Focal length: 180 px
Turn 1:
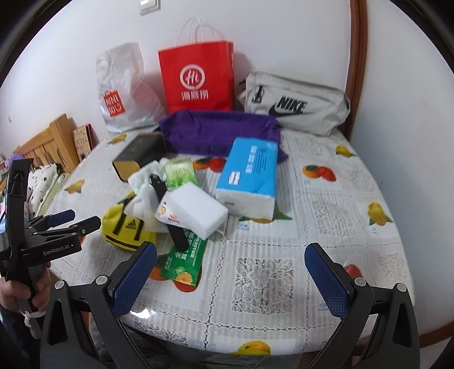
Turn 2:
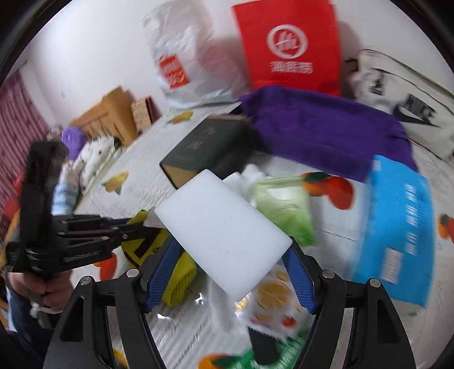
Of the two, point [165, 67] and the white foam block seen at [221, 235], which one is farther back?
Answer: point [165, 67]
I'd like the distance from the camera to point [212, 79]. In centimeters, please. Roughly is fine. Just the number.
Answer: 36
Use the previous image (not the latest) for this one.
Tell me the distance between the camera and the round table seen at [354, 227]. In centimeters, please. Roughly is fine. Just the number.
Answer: 25
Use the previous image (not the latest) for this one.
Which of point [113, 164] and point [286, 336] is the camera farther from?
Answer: point [113, 164]
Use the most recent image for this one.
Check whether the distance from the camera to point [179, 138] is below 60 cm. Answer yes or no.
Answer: yes
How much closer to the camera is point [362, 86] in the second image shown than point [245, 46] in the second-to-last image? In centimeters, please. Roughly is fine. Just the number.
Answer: 21
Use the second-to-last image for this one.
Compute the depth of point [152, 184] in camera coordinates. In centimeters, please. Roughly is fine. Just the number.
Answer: 29
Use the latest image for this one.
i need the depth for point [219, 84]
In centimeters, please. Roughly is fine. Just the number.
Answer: 38
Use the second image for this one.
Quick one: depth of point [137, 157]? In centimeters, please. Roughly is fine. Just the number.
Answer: 36
